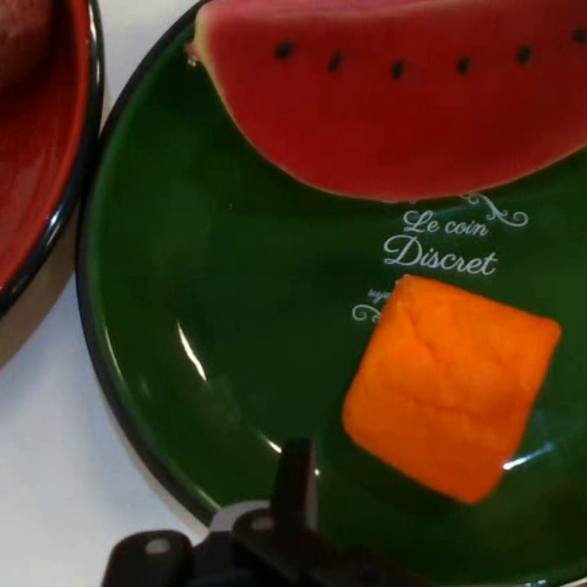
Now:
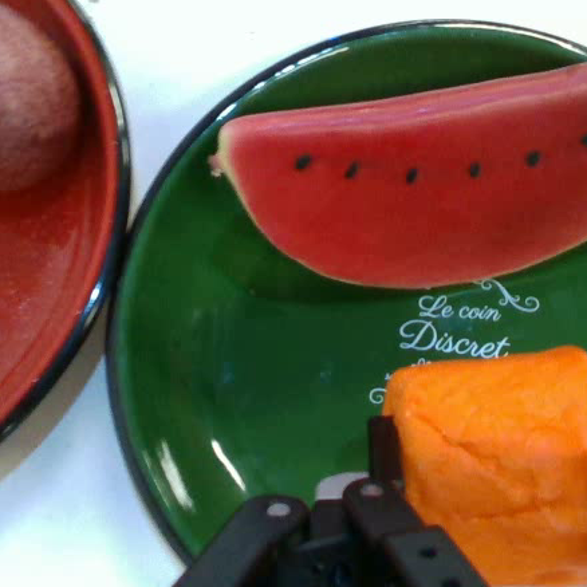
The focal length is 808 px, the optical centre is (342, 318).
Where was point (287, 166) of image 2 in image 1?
[268, 55]
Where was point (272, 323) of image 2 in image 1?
[252, 239]
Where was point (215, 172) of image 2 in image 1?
[191, 60]
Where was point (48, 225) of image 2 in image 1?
[17, 136]
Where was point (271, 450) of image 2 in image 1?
[251, 367]
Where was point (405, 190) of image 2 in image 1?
[391, 88]
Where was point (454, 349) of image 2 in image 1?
[440, 264]
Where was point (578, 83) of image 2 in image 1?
out of view
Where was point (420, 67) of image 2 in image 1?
out of view
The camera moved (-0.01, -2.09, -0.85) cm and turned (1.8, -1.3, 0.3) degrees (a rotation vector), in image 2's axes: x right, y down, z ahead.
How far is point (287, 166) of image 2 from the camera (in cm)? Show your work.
Match in image 1: (268, 55)
Lens distortion: small
Corrected for the turn = (268, 55) rotated by (-1.8, 1.3, -0.3) degrees = (286, 84)
Disparity in y = 84 - 166 = -82 px
Pixels from centre = 84 - 318 = -234 px
Depth = (focal length * move down - pixels from centre * move ahead) / disparity = (808 * (-2.09) - (-234) * (-0.85)) / (-82) = (-1688.72 - 198.9) / (-82) = -1887.62 / (-82) = 23.0 cm
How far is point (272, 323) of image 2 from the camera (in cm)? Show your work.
Match in image 1: (252, 239)
Lens distortion: small
Corrected for the turn = (252, 239) rotated by (-1.8, 1.3, -0.3) degrees = (270, 265)
Disparity in y = 265 - 323 = -58 px
Pixels from centre = 265 - 318 = -53 px
Depth = (focal length * move down - pixels from centre * move ahead) / disparity = (808 * (-2.09) - (-53) * (-0.85)) / (-58) = (-1688.72 - 45.05) / (-58) = -1733.77 / (-58) = 29.9 cm
